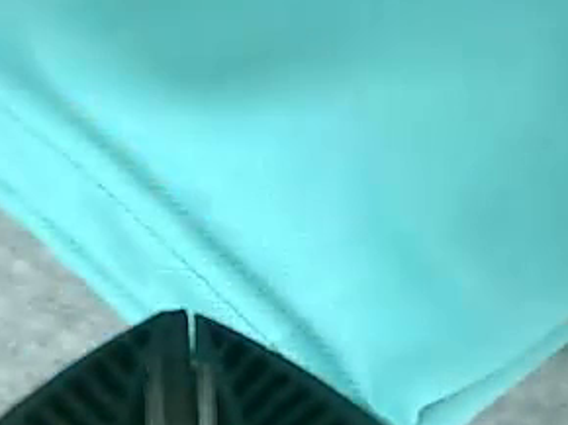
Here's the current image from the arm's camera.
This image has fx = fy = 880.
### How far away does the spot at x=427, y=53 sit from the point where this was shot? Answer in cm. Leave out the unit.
16.3

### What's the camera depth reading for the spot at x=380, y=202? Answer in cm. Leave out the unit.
17.5

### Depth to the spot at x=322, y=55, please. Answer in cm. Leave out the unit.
16.3

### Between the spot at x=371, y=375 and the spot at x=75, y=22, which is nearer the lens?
spot at x=75, y=22

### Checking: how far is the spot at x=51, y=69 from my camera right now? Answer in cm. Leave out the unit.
16.2

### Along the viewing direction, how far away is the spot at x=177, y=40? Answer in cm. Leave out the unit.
16.1

